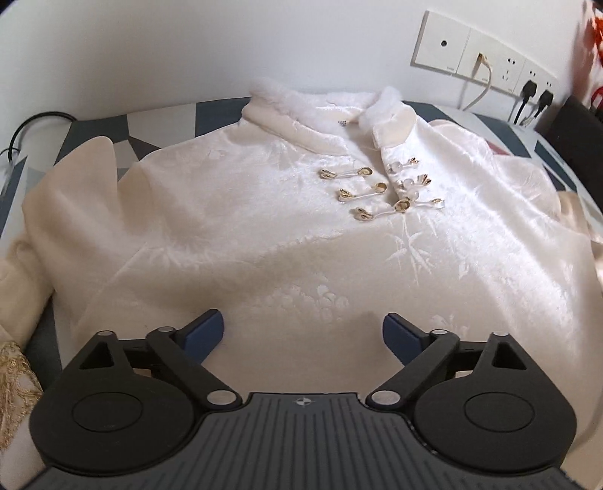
<question>Compute the depth of pixel (247, 232) in camera coordinates.</question>
<answer>16.3 centimeters</answer>
<question>Is pixel (395, 307) located more distant from the camera compared to pixel (181, 172)? Yes or no?</question>
<answer>no</answer>
<question>Estimate the distance between the camera and pixel (185, 219).</question>
<answer>16.6 centimeters</answer>
<question>Of pixel (198, 80) and pixel (383, 366), which is a longer way from the camera?</question>
<answer>pixel (198, 80)</answer>
<question>Work out how far pixel (314, 435) is from the camera's viewpoint.</question>
<answer>4.9 centimeters</answer>
